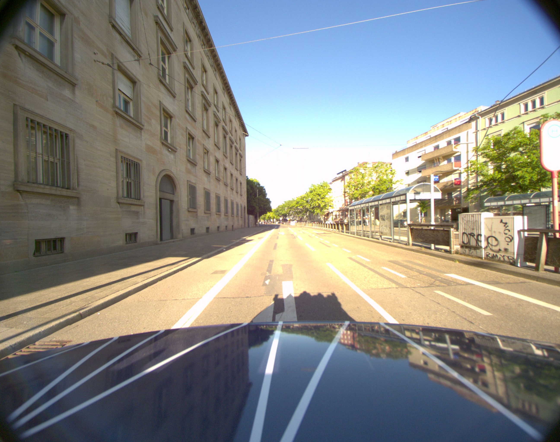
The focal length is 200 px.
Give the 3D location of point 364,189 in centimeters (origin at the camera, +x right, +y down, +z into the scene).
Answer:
(1684, -675, 3980)

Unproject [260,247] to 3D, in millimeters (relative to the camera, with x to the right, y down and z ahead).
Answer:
(-1340, 1531, 12568)

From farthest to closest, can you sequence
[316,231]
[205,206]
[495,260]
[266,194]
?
[266,194] > [316,231] > [205,206] > [495,260]

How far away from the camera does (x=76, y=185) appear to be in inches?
283

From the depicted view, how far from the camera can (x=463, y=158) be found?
2973 cm

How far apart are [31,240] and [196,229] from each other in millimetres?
11082

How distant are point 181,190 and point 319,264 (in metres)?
12.1

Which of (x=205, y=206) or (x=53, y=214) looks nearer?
(x=53, y=214)

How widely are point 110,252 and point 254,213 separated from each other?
1870 inches

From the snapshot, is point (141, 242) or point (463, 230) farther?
point (141, 242)

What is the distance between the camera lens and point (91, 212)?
303 inches

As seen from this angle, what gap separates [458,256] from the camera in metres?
6.97

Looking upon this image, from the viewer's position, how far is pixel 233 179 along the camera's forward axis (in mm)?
30267

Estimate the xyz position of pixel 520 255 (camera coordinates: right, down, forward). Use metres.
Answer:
(6.28, 0.84, 5.17)

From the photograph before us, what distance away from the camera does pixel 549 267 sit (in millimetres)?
4561

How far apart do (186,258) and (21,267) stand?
4447 millimetres

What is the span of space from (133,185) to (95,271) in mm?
5395

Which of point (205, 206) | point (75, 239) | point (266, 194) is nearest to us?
point (75, 239)

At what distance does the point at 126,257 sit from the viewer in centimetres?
850

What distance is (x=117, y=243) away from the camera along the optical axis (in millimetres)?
8881

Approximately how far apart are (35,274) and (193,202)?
36.6 feet

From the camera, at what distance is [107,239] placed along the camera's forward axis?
8379 millimetres

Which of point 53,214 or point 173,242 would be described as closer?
point 53,214
